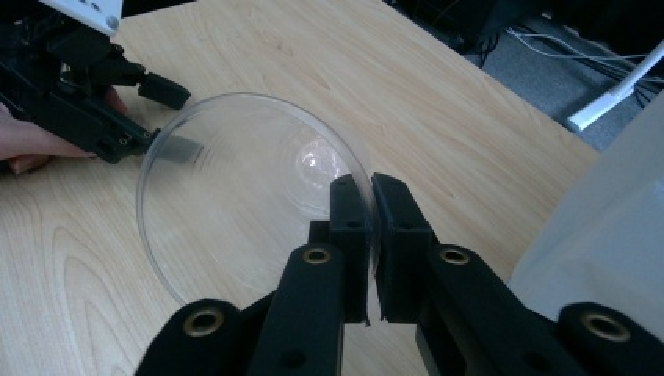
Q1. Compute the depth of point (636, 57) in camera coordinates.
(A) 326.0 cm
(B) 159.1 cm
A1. B

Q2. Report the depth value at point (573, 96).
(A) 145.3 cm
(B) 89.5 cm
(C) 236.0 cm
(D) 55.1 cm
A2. A

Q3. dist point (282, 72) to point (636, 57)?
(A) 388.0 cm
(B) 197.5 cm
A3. B

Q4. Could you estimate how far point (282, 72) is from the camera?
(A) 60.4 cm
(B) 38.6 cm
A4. B

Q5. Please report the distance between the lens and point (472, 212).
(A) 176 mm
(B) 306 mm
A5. B

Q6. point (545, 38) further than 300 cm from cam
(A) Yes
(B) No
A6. B

